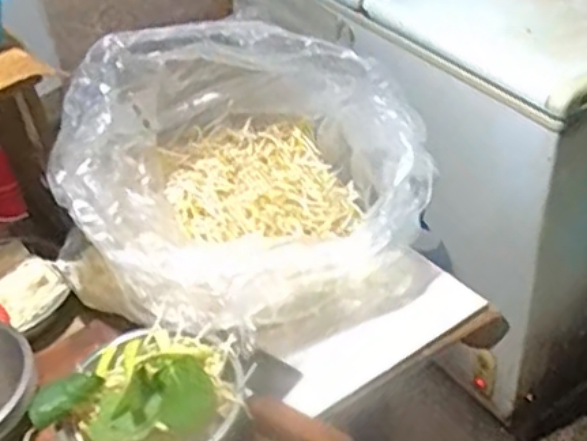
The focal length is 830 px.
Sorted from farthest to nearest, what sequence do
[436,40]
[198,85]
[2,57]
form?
1. [436,40]
2. [198,85]
3. [2,57]

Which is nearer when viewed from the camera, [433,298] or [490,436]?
[433,298]

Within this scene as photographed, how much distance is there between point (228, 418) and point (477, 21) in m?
0.96

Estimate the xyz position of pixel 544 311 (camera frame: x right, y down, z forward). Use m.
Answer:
(0.480, 0.174, 1.566)

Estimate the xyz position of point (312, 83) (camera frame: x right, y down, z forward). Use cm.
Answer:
(2.6, -18.8, 113.1)

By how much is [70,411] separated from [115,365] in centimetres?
7.1

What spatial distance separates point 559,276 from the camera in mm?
1532

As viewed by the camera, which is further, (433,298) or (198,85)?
(198,85)

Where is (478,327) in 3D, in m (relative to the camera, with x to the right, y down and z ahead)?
(0.225, 0.130, 0.998)

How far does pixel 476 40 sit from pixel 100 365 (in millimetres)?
947

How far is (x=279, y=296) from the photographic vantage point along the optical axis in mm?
914

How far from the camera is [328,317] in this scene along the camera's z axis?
1.02 metres

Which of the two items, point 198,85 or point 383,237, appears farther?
point 198,85

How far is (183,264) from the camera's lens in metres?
0.91

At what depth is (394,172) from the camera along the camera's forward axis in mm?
969

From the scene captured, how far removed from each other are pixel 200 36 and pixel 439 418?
3.327 feet

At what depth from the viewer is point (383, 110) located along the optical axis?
1019mm

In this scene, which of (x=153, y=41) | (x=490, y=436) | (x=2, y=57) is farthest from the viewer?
(x=490, y=436)

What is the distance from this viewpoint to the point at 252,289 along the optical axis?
2.892ft

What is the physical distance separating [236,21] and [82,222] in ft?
1.12

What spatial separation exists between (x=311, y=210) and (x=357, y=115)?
142 millimetres

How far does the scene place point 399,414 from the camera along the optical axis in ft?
5.54

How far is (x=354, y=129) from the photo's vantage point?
104.4cm
